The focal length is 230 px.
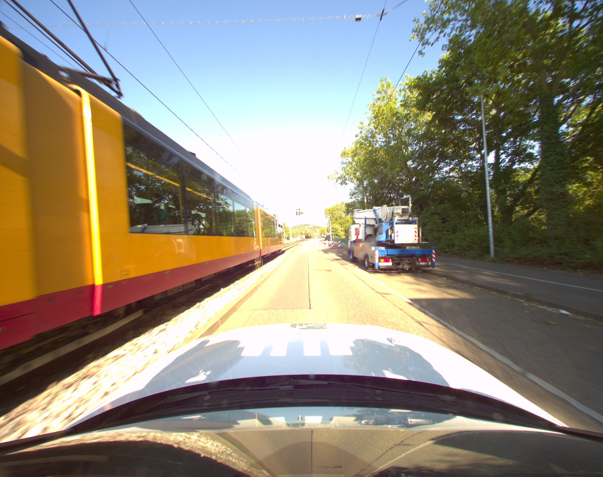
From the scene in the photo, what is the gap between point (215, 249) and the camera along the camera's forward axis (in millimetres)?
6369

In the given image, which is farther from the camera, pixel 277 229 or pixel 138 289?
pixel 277 229

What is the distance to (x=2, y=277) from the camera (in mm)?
1950

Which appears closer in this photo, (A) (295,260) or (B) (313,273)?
(B) (313,273)

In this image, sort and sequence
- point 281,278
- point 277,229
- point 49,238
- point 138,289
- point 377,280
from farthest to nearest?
point 277,229, point 281,278, point 377,280, point 138,289, point 49,238

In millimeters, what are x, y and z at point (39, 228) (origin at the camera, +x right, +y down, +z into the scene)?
(-2680, -89, 2274)

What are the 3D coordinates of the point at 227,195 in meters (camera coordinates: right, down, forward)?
(-2.70, -1.42, 7.81)

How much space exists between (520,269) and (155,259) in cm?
1173

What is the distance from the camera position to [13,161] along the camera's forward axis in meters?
2.10

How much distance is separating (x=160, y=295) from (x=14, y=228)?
2614mm

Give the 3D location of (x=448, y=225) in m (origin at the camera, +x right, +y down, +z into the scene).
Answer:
(10.16, -0.81, 16.07)

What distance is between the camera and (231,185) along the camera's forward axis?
885cm

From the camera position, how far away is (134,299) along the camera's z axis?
11.2 feet

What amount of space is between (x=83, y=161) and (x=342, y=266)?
10.8m

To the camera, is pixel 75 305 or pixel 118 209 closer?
pixel 75 305

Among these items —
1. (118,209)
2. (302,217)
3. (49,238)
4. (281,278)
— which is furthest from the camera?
(302,217)

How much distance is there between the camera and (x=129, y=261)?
3309 millimetres

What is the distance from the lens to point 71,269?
8.41 feet

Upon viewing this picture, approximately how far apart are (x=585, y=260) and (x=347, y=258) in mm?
11593

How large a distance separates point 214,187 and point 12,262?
4.86m

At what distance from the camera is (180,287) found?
5.01 meters

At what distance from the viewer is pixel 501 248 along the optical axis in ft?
35.5

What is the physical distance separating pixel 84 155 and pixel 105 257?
127 centimetres
